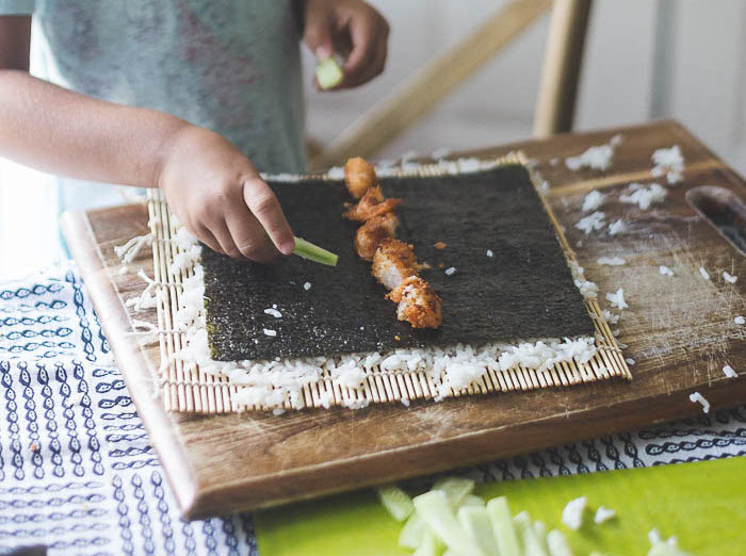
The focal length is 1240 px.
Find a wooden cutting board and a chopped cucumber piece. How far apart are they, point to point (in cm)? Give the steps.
Wooden cutting board: pixel (468, 425), depth ≈ 63.1 cm
Chopped cucumber piece: pixel (503, 527), depth ≈ 59.3 cm
Offset in the image plane ≈ 4.7 cm
Depth offset = 63.1 - 59.3 = 3.8 cm
Distance = sqrt(offset in the image plane^2 + depth offset^2) = sqrt(4.7^2 + 3.8^2) = 6.0 cm
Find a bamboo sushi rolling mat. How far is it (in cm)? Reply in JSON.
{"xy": [375, 383], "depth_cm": 64.8}
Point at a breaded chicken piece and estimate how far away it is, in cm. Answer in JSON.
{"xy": [371, 206], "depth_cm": 75.3}
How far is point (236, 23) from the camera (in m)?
0.826
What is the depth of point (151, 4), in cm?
79.5
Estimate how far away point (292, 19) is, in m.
0.867
